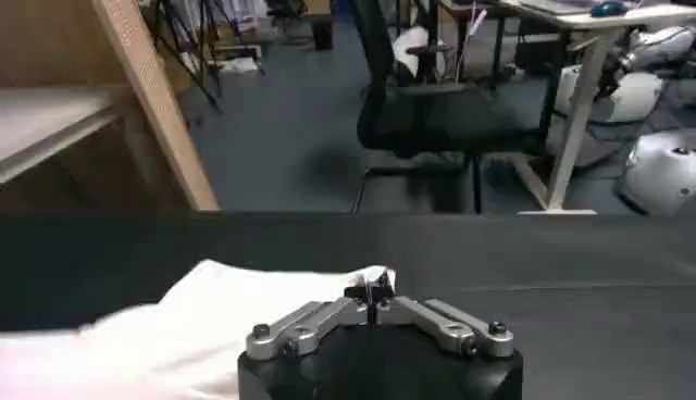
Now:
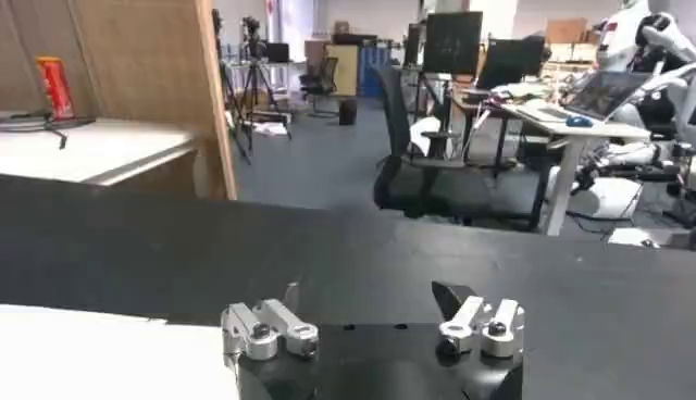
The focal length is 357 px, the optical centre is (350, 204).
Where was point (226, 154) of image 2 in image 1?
[159, 118]
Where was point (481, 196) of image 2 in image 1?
[484, 120]
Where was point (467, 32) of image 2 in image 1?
out of view
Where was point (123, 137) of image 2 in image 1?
[15, 115]
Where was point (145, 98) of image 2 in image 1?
[46, 55]
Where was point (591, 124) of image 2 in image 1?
[624, 10]
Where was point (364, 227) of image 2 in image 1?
[327, 244]
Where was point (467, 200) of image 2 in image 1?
[468, 128]
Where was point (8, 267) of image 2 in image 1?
out of view
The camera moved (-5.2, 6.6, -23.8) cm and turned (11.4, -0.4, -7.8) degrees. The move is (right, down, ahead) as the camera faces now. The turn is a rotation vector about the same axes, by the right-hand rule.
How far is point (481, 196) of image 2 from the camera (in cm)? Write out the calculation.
Match in image 1: (484, 120)
Lens distortion: small
Without the rotation = (484, 120) rotated by (-11.4, 0.4, 7.8) degrees = (489, 211)
Parallax in y = 211 - 196 = 15 px
Pixels from centre = 211 - 204 = 7 px
Depth = (focal length × move down - pixels from centre × move ahead) / parallax = (357 × 6.6 - 7 × (-23.8)) / 15 = (2356.2 - (-166.6)) / 15 = 2522.8 / 15 = 168.2 cm
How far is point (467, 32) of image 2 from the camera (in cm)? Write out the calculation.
Match in image 1: out of view, so can't triangulate
Depth ≈ 214.2 cm
